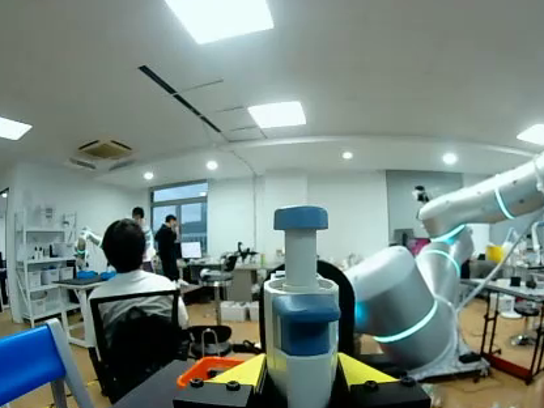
Which is more close to camera, the spot at pixel (198, 301) or the spot at pixel (284, 76)?
(A) the spot at pixel (284, 76) (B) the spot at pixel (198, 301)
(A)
The spot at pixel (417, 118) vs the spot at pixel (467, 79): is the first one farther from the camera?
(A) Yes (B) No
(A)
Work out how far the spot at pixel (198, 301) is from the spot at pixel (467, 79).
(A) 901 cm (B) 526 cm
(B)
What's the camera depth reading for the spot at pixel (281, 92)?
(A) 963 cm (B) 516 cm (C) 276 cm (D) 148 cm
(C)
